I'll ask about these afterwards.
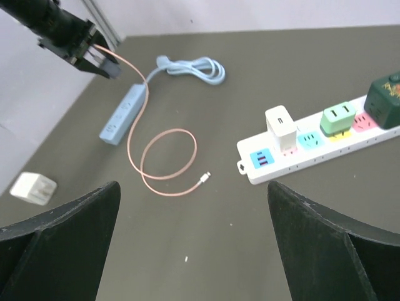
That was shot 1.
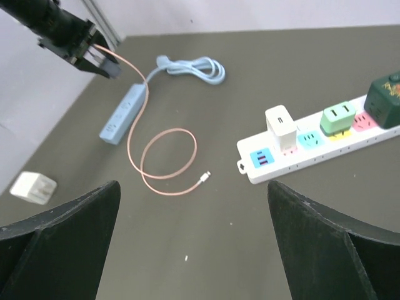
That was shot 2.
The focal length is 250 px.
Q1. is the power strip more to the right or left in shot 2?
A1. Right.

